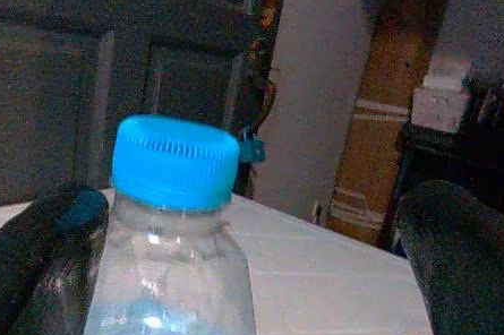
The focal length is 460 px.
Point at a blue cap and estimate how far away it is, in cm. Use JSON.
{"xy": [171, 163], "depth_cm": 9.7}
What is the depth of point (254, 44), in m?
0.900
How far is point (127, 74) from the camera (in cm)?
64.1
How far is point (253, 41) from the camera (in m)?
0.894
